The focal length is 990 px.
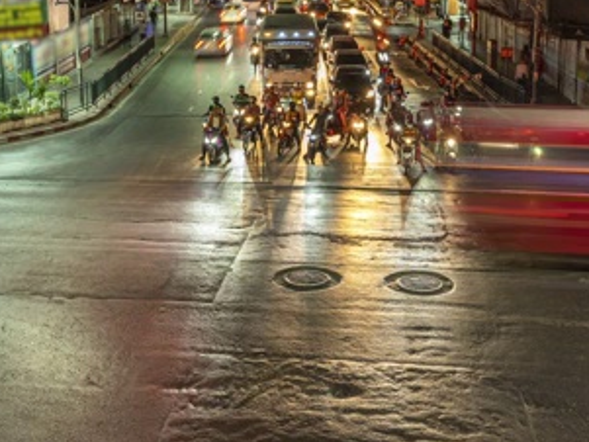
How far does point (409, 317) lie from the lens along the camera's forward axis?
13947 millimetres

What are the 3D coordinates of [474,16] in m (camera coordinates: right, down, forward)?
(8.90, -10.11, 49.10)

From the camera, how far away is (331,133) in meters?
27.2

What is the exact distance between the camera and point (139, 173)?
24385 mm

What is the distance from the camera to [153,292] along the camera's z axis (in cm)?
1509

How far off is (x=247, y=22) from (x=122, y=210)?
55.2m

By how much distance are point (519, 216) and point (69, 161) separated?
1237 centimetres

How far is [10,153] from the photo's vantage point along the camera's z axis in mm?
27666

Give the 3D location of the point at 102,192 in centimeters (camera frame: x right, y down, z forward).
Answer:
(-428, -63, 2211)

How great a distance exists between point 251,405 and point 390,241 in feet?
24.0

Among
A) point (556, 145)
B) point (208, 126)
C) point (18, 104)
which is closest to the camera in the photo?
point (556, 145)

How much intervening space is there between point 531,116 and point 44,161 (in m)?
12.6

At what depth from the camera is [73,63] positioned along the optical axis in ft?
146

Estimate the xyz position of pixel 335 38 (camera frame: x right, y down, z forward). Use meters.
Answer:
(1.70, -7.57, 41.09)

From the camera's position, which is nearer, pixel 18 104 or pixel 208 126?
pixel 208 126

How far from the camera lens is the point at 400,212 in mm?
20269

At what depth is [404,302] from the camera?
575 inches

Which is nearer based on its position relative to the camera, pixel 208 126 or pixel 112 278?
pixel 112 278

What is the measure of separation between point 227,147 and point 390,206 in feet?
20.9

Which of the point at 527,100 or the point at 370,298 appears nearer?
the point at 370,298

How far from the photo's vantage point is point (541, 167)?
21.4 m

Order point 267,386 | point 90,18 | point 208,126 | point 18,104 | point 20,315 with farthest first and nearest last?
point 90,18
point 18,104
point 208,126
point 20,315
point 267,386

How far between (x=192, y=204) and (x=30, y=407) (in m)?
10.2
